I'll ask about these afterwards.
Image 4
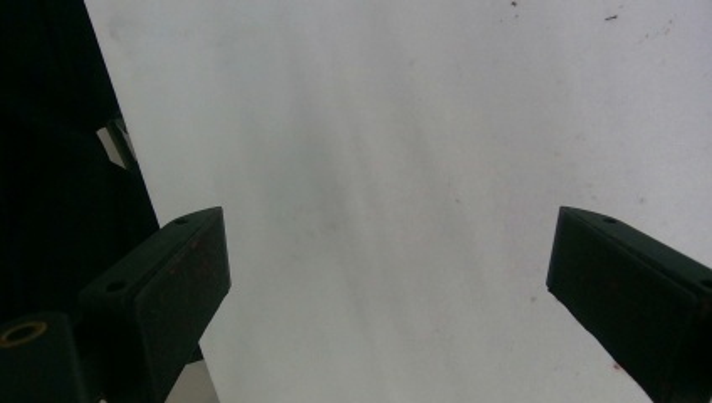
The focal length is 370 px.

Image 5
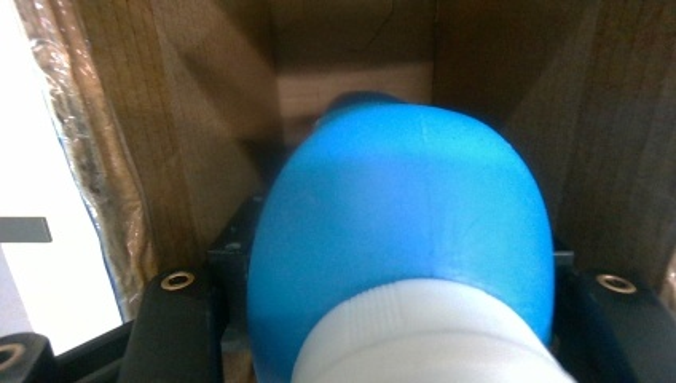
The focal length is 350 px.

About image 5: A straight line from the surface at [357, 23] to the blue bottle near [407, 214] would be 6 inches long.
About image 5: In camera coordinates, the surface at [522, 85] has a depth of 4 inches.
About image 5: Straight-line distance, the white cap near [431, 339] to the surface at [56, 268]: 13 inches.
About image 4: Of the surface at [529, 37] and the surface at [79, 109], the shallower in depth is the surface at [529, 37].
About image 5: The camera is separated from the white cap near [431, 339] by 2 inches.
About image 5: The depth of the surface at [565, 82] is 4 inches.
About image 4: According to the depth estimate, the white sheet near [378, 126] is 7 inches from the camera.
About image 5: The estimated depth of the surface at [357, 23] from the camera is 8 inches.
